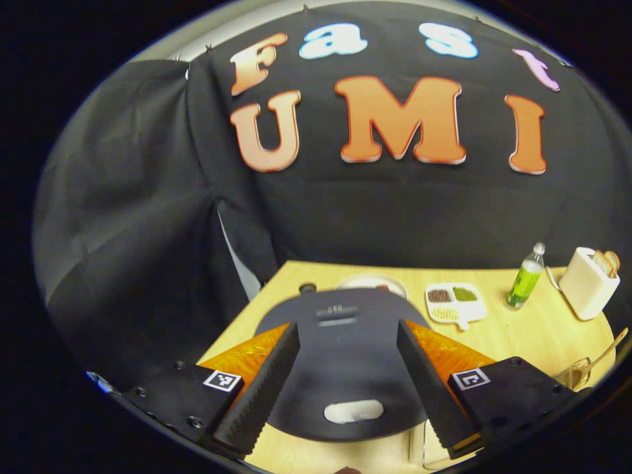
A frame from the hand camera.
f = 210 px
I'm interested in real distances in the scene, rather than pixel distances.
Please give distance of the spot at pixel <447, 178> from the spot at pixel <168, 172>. approx 965 mm
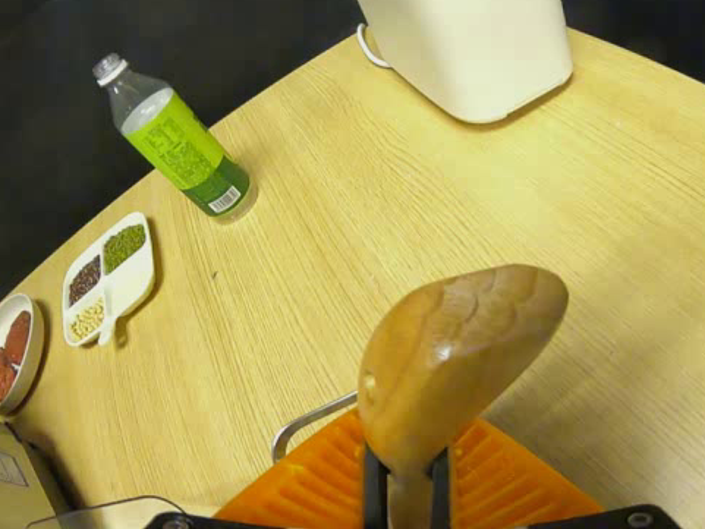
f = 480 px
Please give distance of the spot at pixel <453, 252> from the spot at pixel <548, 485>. approx 232 mm
